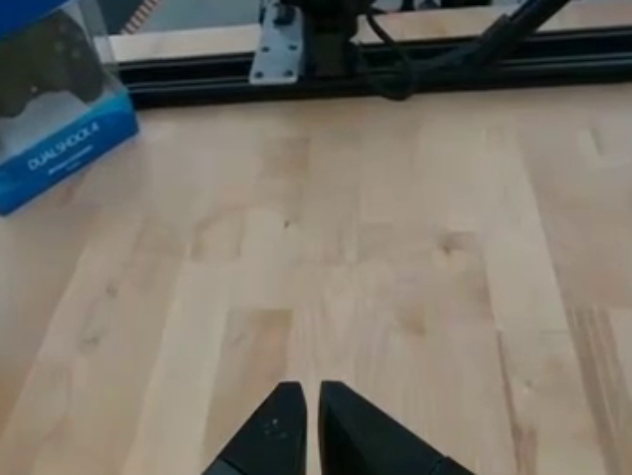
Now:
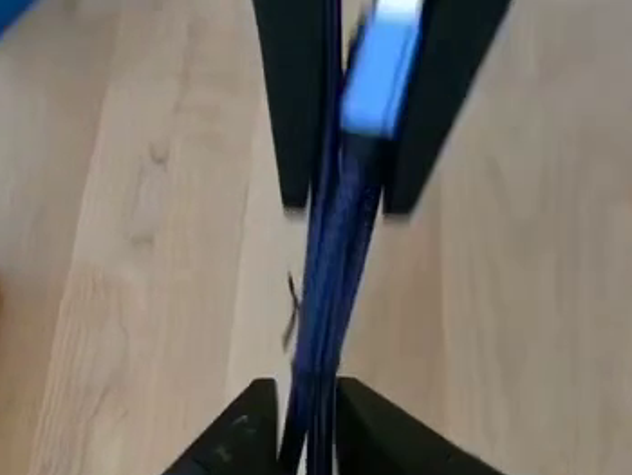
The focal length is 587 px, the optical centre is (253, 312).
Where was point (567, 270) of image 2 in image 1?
[362, 369]
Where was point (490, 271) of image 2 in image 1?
[315, 368]
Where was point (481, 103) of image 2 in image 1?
[320, 273]
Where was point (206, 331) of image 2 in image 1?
[127, 400]
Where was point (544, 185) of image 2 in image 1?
[353, 320]
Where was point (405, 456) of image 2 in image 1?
on the gripper
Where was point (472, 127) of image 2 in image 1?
[314, 286]
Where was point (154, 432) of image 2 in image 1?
[79, 465]
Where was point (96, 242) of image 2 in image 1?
[59, 342]
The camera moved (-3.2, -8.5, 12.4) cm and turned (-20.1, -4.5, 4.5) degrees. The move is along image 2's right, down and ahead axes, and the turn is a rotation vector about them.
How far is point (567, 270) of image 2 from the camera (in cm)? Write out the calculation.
Match in image 1: (362, 369)
Lens distortion: small
Without the rotation = (362, 369) rotated by (20.1, 4.5, -4.5) degrees = (411, 148)
Parallax in x = 411 - 567 = -156 px
Pixels from centre = 411 - 253 = 158 px
Depth = (focal length * move right - pixels from centre * move ahead) / parallax = (587 * (-3.2) - 158 * 12.4) / (-156) = (-1878.4 - 1959.2) / (-156) = -3837.6 / (-156) = 24.6 cm
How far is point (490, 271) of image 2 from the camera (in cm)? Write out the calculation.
Match in image 1: (315, 368)
Lens distortion: small
Without the rotation = (315, 368) rotated by (20.1, 4.5, -4.5) degrees = (361, 151)
Parallax in x = 361 - 490 = -129 px
Pixels from centre = 361 - 253 = 108 px
Depth = (focal length * move right - pixels from centre * move ahead) / parallax = (587 * (-3.2) - 108 * 12.4) / (-129) = (-1878.4 - 1339.2) / (-129) = -3217.6 / (-129) = 24.9 cm
